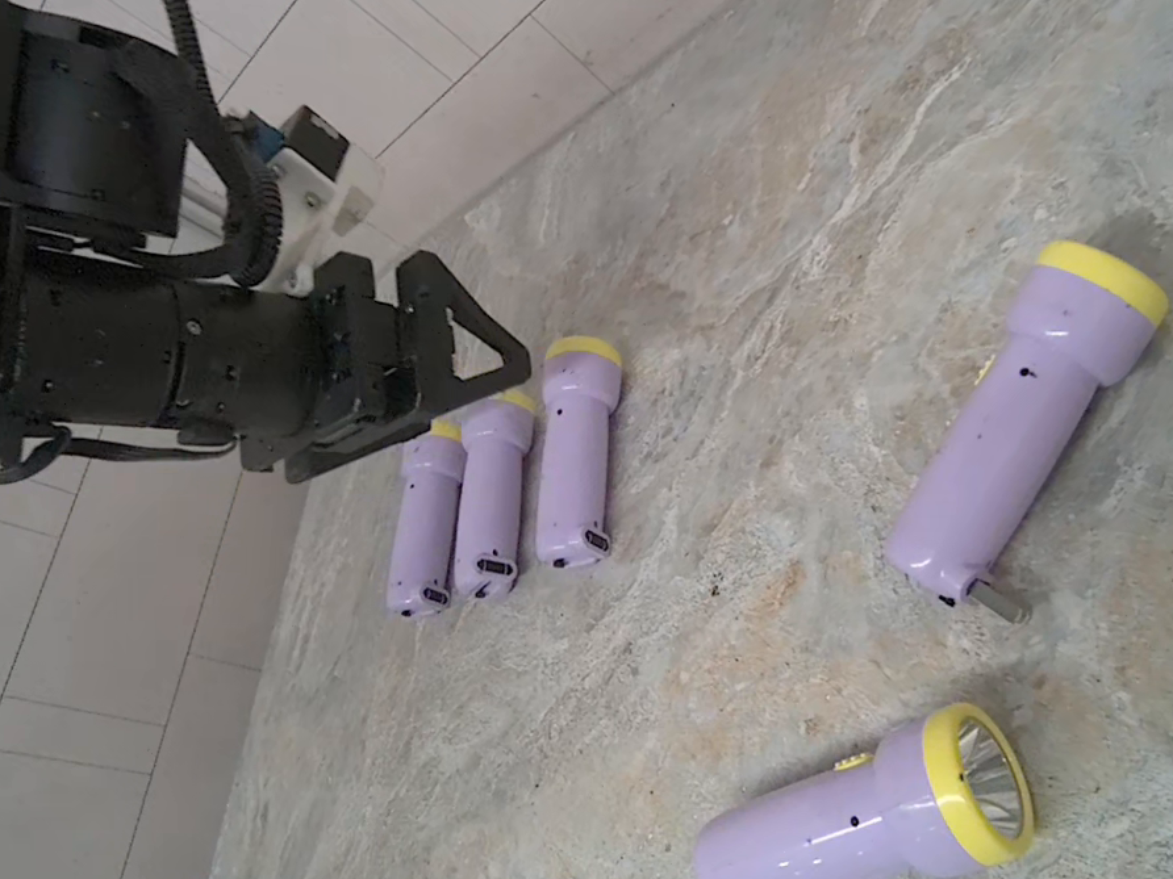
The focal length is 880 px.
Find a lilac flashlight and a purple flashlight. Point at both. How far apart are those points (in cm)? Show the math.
Lilac flashlight: pixel (585, 369), depth ≈ 52.2 cm
Purple flashlight: pixel (1085, 319), depth ≈ 29.5 cm
Gap in the image plane ≈ 18.7 cm
Depth gap = 52.2 - 29.5 = 22.7 cm
Distance = √(gap in the image plane² + depth gap²) = √(18.7² + 22.7²) = 29.4 cm
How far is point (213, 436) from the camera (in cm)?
35.4
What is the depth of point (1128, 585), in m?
0.294
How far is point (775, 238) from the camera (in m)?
0.485
